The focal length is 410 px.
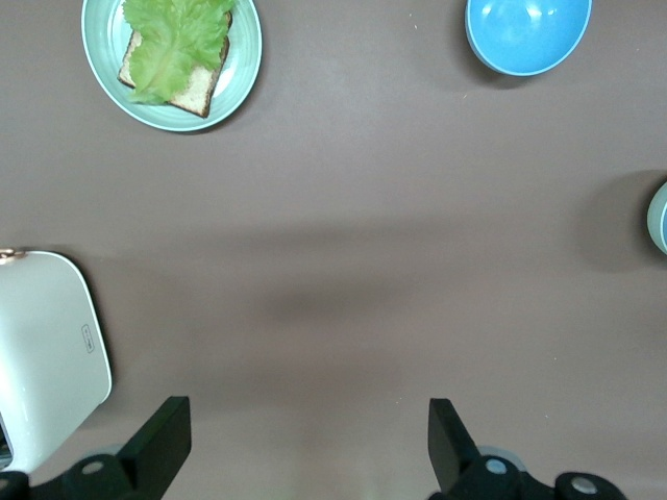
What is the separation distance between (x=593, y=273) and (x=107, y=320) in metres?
0.678

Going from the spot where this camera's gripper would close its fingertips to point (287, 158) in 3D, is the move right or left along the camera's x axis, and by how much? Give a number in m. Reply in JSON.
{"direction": "left", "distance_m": 0.052}

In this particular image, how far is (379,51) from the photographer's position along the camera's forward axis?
18.87 inches

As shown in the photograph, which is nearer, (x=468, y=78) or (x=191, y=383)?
(x=468, y=78)

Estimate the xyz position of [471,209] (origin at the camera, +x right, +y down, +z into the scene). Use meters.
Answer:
(0.177, -0.059, 0.529)

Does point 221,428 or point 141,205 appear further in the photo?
point 221,428

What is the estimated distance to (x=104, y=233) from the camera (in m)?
0.527

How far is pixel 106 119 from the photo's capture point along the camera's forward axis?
0.492 m

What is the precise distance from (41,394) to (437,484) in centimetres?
56.5

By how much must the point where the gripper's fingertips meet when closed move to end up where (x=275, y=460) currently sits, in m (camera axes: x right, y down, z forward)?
(-0.084, 0.258, 0.458)

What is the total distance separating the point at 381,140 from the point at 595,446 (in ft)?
1.893

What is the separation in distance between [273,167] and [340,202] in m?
0.096

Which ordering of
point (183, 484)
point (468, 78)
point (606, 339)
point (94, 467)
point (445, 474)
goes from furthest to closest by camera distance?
1. point (183, 484)
2. point (606, 339)
3. point (468, 78)
4. point (445, 474)
5. point (94, 467)

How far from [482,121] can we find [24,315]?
569 mm

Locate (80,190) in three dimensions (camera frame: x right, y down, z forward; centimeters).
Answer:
(-32.8, -8.3, 51.3)

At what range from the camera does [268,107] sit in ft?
1.618

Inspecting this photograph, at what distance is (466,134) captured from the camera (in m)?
0.505

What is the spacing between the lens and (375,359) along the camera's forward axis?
57.8 cm

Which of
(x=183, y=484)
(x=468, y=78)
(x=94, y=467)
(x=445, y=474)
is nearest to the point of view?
(x=94, y=467)

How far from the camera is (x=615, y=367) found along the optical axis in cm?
59.3

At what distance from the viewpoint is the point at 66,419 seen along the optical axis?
475mm

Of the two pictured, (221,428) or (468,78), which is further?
(221,428)

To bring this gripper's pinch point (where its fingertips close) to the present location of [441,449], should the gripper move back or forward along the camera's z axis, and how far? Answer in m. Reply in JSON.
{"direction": "back", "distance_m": 0.034}

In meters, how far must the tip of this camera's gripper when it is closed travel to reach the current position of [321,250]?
0.379

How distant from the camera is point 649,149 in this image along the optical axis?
515mm

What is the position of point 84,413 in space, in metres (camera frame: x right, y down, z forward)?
(-0.327, 0.206, 0.519)

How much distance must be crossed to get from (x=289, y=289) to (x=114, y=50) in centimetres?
35.5
